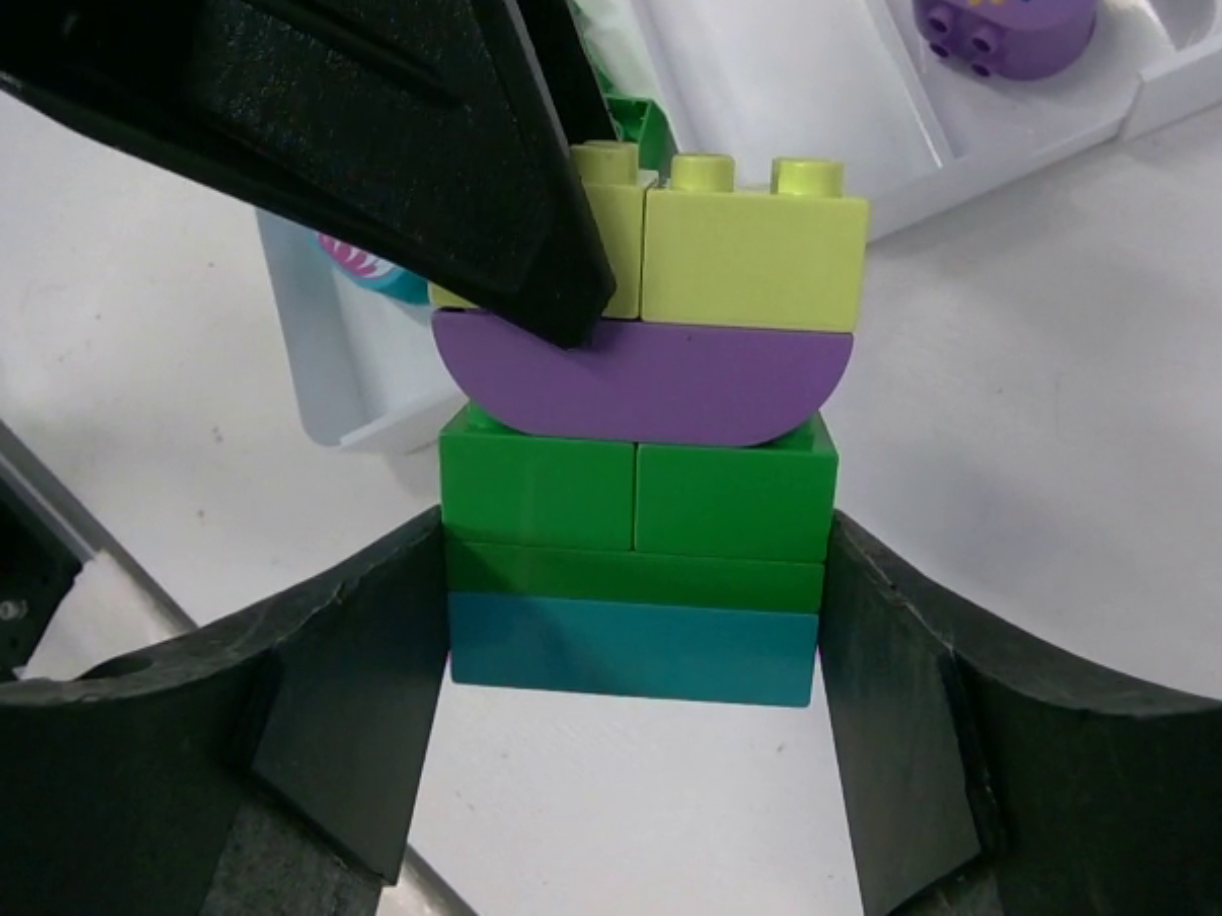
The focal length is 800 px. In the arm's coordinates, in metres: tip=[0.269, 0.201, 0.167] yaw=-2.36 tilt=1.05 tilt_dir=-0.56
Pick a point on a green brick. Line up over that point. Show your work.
Green brick: pixel (718, 501)
Spot straight below the gripper: (635, 524)
Gap right in the picture: about 0.021 m
Gap up in the picture: about 0.004 m
Picture right, in the arm's axes = (cos(yaw), sin(yaw)) = (cos(-2.36), sin(-2.36)) = (-0.710, -0.704)
Picture up, in the arm's axes = (-sin(yaw), cos(yaw)) = (0.704, -0.710)
Move = gap right * picture right + gap up * picture up = 0.021 * (-0.710, -0.704) + 0.004 * (0.704, -0.710) = (-0.012, -0.018) m
Target = tip + move = (0.269, 0.201) + (-0.012, -0.018) = (0.257, 0.183) m
Length of the move = sqrt((-0.012)^2 + (-0.018)^2) = 0.022 m
Lined up before the move (within 0.02 m)? 0.022 >= 0.02, so no
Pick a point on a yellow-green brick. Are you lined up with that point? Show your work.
Yellow-green brick: pixel (744, 258)
Spot straight below the gripper: (635, 524)
Gap right in the picture: about 0.030 m
Gap up in the picture: about 0.038 m
Picture right, in the arm's axes = (cos(yaw), sin(yaw)) = (cos(-2.36), sin(-2.36)) = (-0.710, -0.704)
Picture up, in the arm's axes = (-sin(yaw), cos(yaw)) = (0.704, -0.710)
Move = gap right * picture right + gap up * picture up = 0.030 * (-0.710, -0.704) + 0.038 * (0.704, -0.710) = (0.005, -0.048) m
Target = tip + move = (0.269, 0.201) + (0.005, -0.048) = (0.274, 0.153) m
Length of the move = sqrt(0.005^2 + (-0.048)^2) = 0.048 m
Lined up (within 0.02 m)? 0.048 >= 0.02, so no
